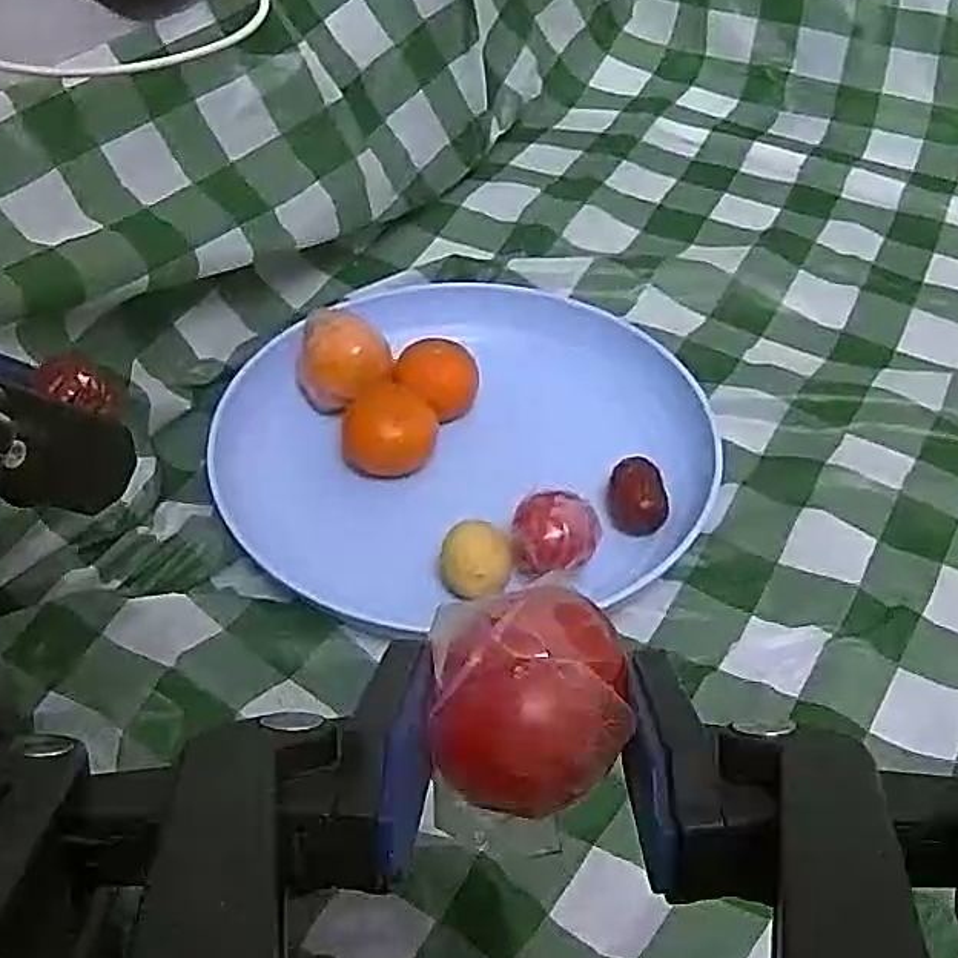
Query: Edge to edge, how wide is the orange at pixel <390, 433>, in centimetres? Reply in plain English.
Result: Probably around 3.8 cm.
Query: Estimate how far from the lens the blue plate is. Answer in centimetres. Reply in plain English.
Result: Roughly 49.5 cm.
Query: Report the depth value at the orange at pixel <390, 433>. Answer in centimetres. Reply in plain English.
Result: It's about 44.5 cm away.
Query: How far would I have to move to get from the wrinkled brown date at pixel <637, 502> to the small brownish-yellow round fruit at pixel <476, 558> in a straight line, in centimetres? Reply in plain English.
Result: I'd say 6.6 cm.
